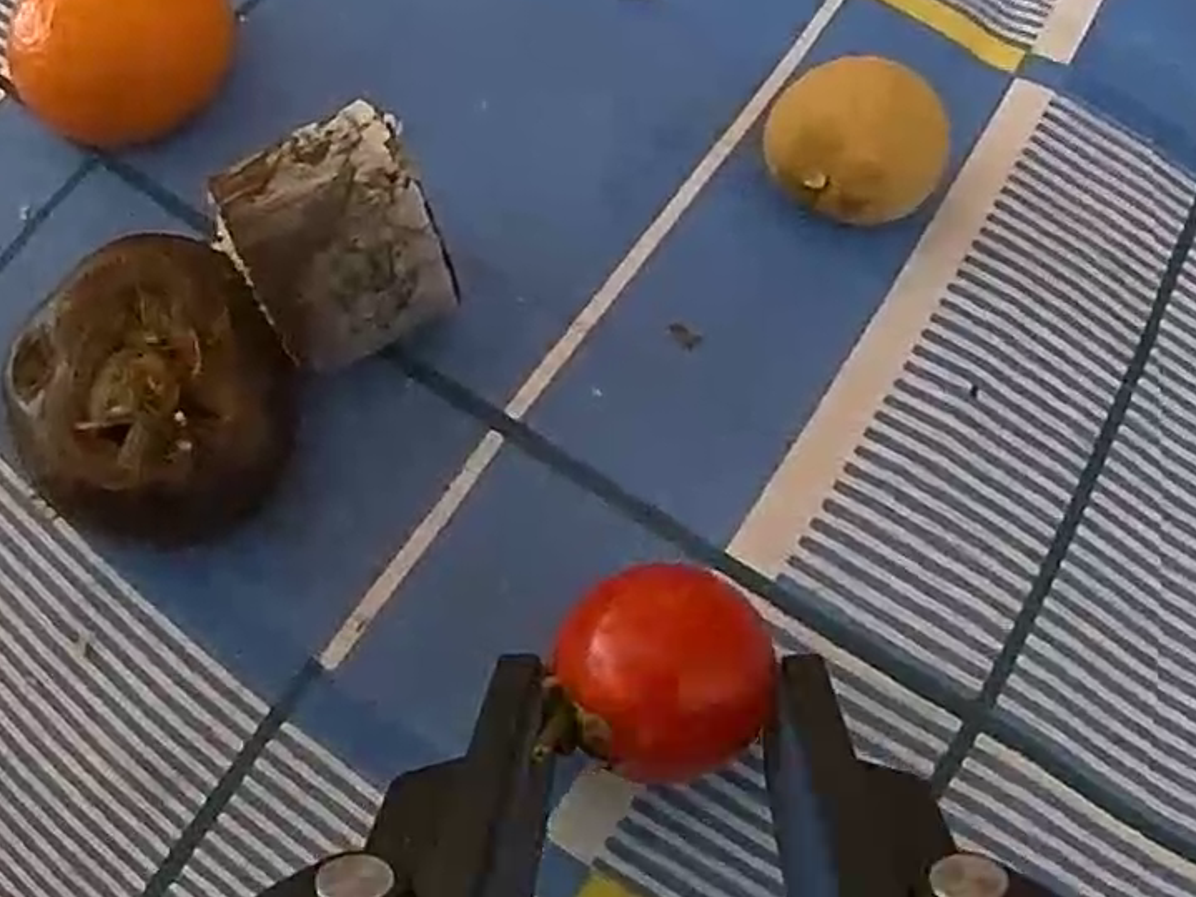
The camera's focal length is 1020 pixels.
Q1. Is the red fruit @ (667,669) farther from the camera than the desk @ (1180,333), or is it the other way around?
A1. The desk lies farther out.

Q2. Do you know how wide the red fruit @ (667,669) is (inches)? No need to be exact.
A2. My estimate is 1 in.

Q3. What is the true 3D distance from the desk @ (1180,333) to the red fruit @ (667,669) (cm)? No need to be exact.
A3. roughly 10 cm

